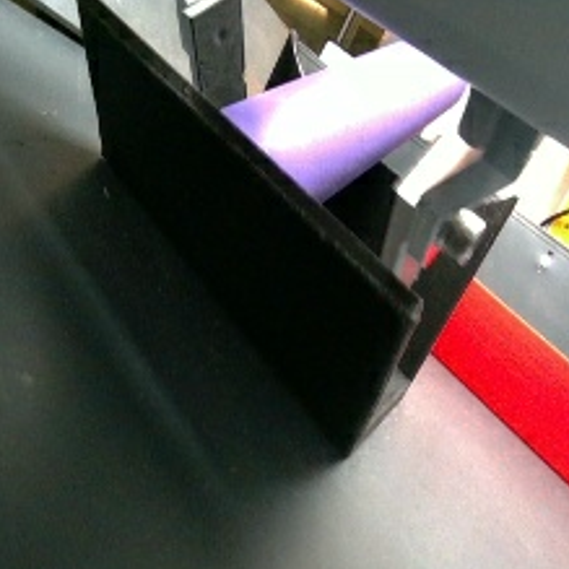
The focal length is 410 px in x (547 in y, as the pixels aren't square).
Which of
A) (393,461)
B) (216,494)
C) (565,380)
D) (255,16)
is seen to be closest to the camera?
(216,494)

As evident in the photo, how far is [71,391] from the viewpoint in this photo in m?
0.064

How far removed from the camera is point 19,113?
5.17 inches

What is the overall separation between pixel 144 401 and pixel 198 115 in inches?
2.04

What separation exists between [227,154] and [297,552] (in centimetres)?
6.3

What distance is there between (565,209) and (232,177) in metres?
0.638

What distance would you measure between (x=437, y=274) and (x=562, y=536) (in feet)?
0.337

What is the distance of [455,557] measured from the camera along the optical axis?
105 millimetres

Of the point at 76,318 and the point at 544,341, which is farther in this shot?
the point at 544,341

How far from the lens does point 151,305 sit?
98 mm

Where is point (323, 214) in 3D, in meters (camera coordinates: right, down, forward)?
(0.008, -0.011, 0.082)

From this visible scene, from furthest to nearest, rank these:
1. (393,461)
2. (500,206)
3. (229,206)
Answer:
1. (500,206)
2. (393,461)
3. (229,206)

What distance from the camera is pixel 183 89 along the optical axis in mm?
100

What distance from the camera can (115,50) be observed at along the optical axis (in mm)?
112

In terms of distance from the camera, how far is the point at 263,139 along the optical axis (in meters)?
0.111

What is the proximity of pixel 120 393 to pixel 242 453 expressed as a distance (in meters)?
0.025

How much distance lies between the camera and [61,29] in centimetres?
27.9

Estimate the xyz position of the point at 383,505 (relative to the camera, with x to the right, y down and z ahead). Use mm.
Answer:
(24, 40, 100)

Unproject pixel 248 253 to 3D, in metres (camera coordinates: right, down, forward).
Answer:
(-0.009, -0.006, 0.102)

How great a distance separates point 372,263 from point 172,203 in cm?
6.8

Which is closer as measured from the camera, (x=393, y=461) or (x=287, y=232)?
(x=287, y=232)

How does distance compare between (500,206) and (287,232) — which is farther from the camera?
(500,206)

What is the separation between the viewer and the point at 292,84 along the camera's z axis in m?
0.132
